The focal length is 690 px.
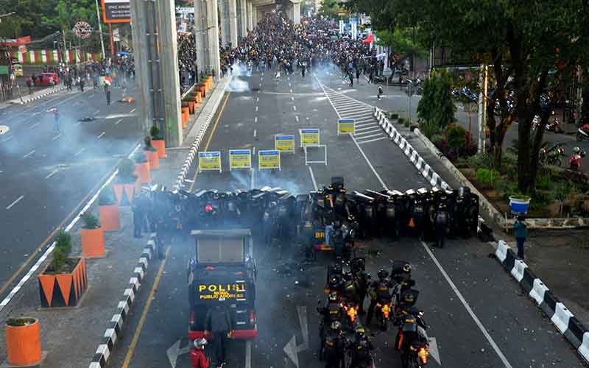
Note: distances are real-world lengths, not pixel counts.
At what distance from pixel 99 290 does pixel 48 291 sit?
1.50 m

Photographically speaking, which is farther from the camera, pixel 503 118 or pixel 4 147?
pixel 4 147

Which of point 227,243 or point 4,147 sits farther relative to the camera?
point 4,147

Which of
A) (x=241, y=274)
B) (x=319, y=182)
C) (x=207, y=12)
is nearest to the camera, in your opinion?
(x=241, y=274)

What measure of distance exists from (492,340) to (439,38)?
1303cm

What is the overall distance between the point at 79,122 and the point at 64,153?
1143 centimetres

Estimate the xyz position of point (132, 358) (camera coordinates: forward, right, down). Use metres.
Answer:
(14.82, -3.49, 3.77)

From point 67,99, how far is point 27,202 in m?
36.2

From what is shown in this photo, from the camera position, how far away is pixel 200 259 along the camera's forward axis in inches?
597

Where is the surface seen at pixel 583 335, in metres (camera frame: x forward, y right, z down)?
(14.96, 6.30, 3.30)

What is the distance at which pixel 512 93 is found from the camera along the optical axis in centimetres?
3681

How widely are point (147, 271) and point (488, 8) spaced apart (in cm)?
1270

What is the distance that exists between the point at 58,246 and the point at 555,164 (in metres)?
24.2

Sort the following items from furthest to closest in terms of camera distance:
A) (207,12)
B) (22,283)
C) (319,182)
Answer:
(207,12) > (319,182) > (22,283)

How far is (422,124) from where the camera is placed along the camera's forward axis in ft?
131

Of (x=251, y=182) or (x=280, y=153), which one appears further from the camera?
(x=280, y=153)

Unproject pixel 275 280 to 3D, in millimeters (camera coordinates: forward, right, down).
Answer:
(19016, -520, 2681)

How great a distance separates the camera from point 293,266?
2003 cm

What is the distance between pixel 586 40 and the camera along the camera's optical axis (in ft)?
70.7

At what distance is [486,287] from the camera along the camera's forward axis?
1873 cm

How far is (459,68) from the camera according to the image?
130 feet

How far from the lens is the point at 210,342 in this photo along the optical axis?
15.1m

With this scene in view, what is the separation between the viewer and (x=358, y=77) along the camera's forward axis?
6481cm
